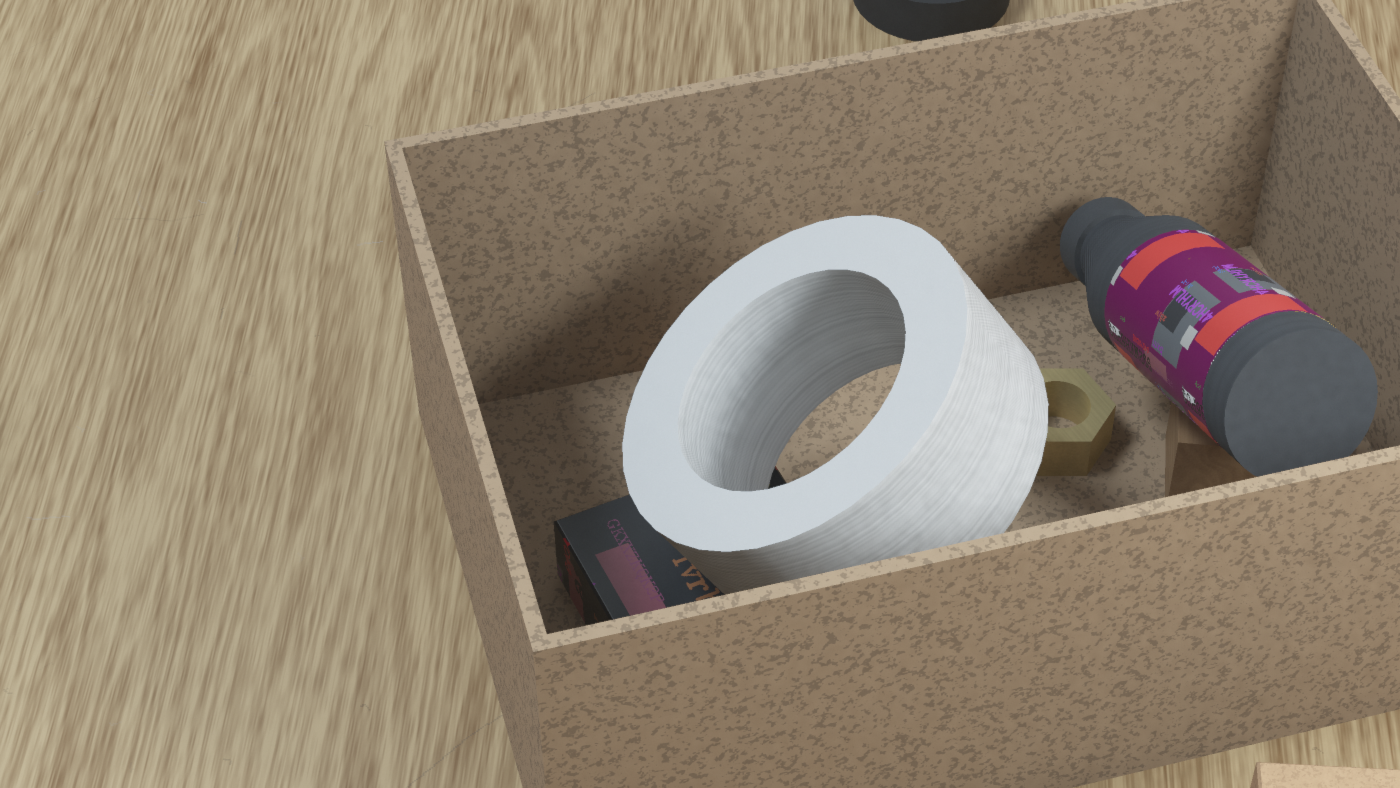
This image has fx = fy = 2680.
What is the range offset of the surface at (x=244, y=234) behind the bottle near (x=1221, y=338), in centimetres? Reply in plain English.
It's 19.0 centimetres deeper.
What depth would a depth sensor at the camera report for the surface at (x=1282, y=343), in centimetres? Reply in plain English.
Estimated at 74.6 centimetres.
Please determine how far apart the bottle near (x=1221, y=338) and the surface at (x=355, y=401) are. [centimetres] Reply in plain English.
That's roughly 29.6 centimetres.
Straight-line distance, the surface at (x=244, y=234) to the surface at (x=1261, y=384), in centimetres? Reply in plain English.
I get 38.1 centimetres.
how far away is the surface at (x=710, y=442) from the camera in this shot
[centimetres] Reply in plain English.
About 79.1 centimetres from the camera.
